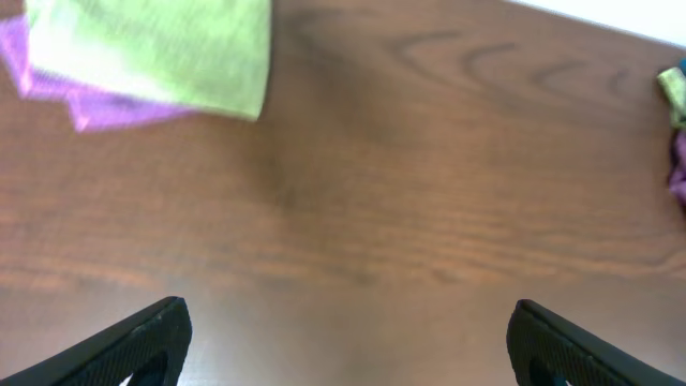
The estimated depth of pixel [109, 335] from the camera is 7.1 cm.
The estimated depth of pixel [403, 347] from the camera is 32.7 cm.
In this image, the depth of pixel [10, 203] is roughly 25.2 cm.
